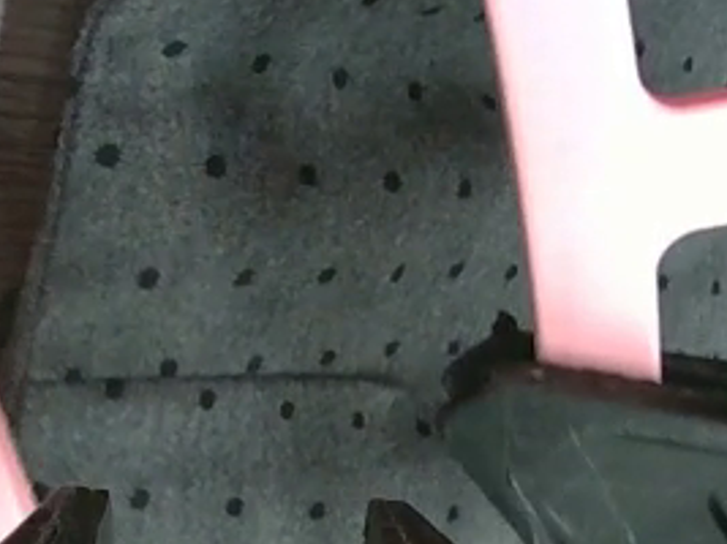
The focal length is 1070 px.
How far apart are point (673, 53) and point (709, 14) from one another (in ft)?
0.047

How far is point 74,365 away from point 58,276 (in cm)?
1.8

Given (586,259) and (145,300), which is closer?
(586,259)

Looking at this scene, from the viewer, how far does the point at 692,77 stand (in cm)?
29.0

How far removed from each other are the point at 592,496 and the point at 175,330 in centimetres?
9.5

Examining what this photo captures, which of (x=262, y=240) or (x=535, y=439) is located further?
(x=262, y=240)

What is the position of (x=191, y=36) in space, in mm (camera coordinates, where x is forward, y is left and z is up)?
(185, 29, 40)

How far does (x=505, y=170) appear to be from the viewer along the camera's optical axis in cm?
24.0

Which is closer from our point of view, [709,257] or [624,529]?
[624,529]

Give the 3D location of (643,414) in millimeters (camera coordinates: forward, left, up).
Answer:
(135, -35, -18)

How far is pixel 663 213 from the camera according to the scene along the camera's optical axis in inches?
5.26

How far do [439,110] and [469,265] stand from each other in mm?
37

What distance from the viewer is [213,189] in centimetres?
20.0

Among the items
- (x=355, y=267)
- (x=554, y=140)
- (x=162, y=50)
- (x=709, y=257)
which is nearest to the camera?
(x=554, y=140)

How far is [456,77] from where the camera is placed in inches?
8.93

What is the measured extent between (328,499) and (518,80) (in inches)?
5.24

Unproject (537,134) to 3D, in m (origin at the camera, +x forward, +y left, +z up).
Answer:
(0.129, -0.020, 0.016)

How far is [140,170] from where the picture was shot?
0.190 metres

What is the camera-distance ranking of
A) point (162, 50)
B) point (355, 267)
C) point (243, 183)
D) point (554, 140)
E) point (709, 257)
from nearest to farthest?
point (554, 140) → point (162, 50) → point (243, 183) → point (355, 267) → point (709, 257)

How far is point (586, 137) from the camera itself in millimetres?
130

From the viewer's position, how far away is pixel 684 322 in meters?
0.315

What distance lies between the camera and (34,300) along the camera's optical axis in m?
0.189

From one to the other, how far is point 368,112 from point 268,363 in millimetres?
54
